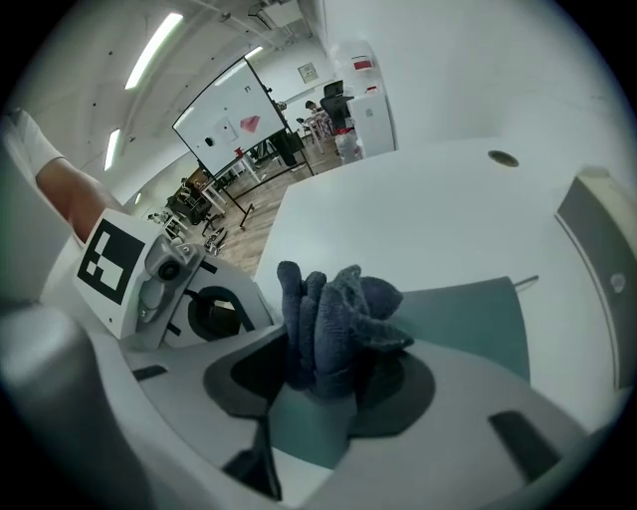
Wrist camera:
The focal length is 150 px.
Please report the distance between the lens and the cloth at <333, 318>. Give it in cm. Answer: That's 8.1 centimetres.
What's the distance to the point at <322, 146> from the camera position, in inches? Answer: That's 109.7 inches.
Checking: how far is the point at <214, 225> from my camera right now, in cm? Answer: Roughly 270.5 centimetres from the viewpoint.
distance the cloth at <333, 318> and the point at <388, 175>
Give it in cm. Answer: Roughly 26.1 centimetres.
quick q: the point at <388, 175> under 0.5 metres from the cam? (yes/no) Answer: yes
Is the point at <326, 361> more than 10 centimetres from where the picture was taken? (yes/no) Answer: no
